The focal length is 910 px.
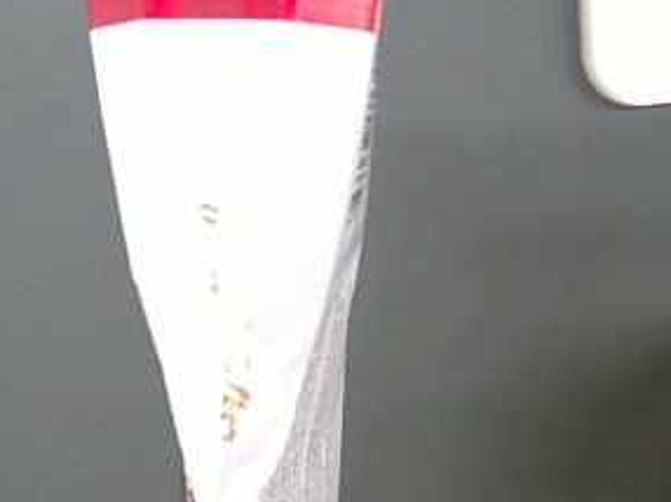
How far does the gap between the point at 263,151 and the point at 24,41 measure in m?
0.485

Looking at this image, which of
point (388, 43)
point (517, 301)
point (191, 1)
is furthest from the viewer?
point (517, 301)

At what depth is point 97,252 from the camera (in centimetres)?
59.4

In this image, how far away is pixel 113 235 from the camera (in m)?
0.591

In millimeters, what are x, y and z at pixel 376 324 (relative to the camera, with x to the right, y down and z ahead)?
(27, 49, 605)

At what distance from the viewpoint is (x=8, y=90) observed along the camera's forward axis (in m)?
0.567

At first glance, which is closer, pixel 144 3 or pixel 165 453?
pixel 144 3

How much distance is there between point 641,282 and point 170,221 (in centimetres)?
51.9

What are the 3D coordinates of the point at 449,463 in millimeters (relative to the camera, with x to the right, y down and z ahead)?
(78, 146, 630)

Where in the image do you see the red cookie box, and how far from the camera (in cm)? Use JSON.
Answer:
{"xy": [238, 219], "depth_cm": 12.5}

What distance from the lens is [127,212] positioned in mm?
128

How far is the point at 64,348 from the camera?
611mm

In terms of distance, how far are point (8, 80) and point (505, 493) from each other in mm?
431

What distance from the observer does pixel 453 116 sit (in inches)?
22.38

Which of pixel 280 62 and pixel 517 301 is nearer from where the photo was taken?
pixel 280 62

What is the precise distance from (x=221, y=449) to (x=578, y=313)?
0.506m

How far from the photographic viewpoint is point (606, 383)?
2.010 ft

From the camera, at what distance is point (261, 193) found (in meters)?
0.125
